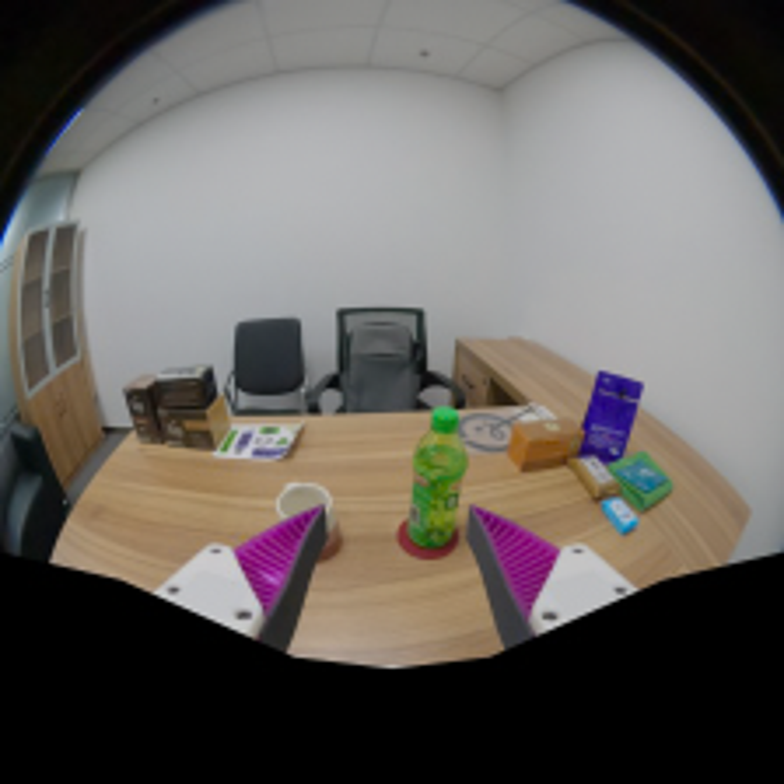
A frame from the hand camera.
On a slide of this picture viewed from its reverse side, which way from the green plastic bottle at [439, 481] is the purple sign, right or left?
Left
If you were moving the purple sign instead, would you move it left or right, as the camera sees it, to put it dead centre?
Left
